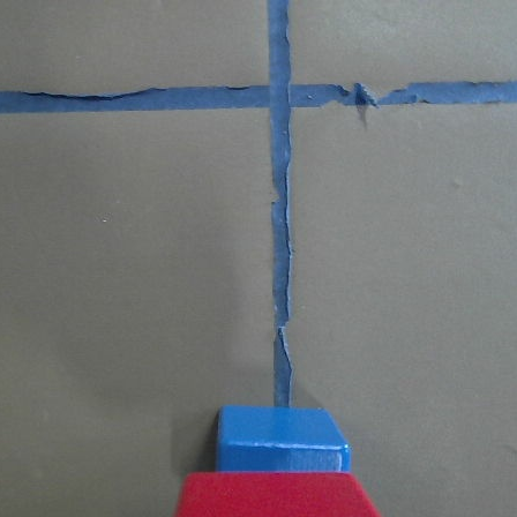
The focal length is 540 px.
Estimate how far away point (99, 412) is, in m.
0.25
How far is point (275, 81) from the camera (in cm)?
24.2
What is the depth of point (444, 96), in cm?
24.4
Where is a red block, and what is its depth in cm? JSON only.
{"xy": [229, 512], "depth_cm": 13.3}
